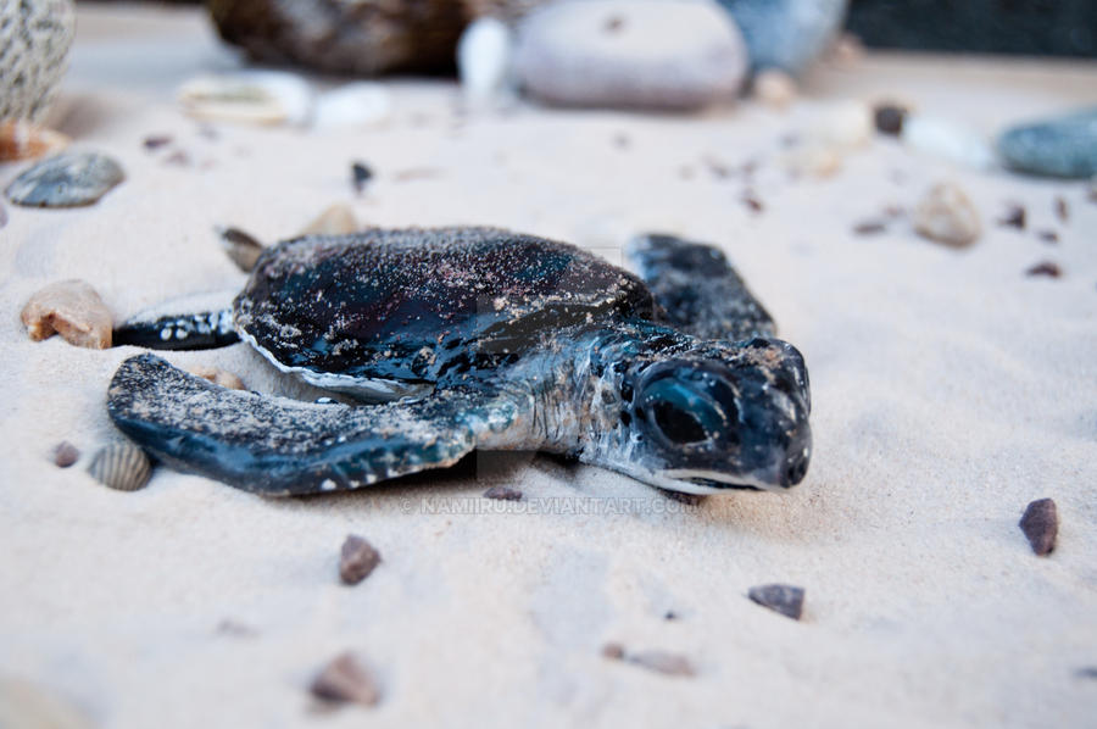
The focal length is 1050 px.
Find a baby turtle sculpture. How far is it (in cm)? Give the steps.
Location: (478, 365)
Opposite edges: (122, 365), (805, 369)
Apparent span = √((805 − 122)² + (369 − 365)²) = 683 px
Actual span ≈ 6.8 cm
Distance from the camera = focal length × actual span ÷ apparent span = 1050 × 6.8 ÷ 683 = 10.5 cm
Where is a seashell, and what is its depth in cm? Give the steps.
Location: (248, 98)
Opposite edges: (178, 96), (311, 99)
Apparent span = √((311 − 178)² + (99 − 96)²) = 133 px
Actual span ≈ 2.6 cm
Distance from the camera = focal length × actual span ÷ apparent span = 1050 × 2.6 ÷ 133 = 20.5 cm
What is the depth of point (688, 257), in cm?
13.9
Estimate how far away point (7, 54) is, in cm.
14.7
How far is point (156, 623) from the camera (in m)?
0.077
